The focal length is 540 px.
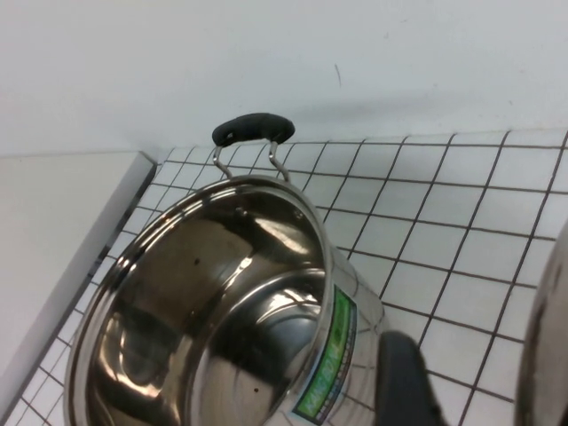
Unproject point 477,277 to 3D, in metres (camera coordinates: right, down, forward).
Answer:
(0.148, 0.040, 0.409)

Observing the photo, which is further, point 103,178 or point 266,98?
point 103,178

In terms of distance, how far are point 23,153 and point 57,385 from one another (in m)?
0.599

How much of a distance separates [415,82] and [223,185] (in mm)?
183

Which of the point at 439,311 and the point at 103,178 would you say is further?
the point at 103,178

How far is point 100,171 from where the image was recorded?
33.95 inches

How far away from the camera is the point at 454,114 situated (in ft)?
1.545

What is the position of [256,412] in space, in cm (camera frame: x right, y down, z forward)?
(-2.1, 15.6, 45.0)

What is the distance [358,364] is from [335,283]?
55 millimetres

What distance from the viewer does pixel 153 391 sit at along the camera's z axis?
1.447ft

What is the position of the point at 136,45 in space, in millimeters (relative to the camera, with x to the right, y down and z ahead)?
(-152, -186, 563)

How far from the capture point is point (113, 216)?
2.652 feet

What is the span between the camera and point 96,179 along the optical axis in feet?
2.806

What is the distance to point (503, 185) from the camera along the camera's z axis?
43.9cm

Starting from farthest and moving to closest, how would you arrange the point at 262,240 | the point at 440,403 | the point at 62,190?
the point at 62,190 → the point at 262,240 → the point at 440,403

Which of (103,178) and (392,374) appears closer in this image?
(392,374)

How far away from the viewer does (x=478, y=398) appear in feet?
1.187

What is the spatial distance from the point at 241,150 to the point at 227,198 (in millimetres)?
251

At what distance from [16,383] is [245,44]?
0.545 meters

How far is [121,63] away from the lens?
0.609m

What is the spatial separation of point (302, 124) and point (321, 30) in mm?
150

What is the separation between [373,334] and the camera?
0.372m

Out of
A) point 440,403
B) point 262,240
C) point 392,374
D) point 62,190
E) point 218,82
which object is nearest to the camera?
point 392,374
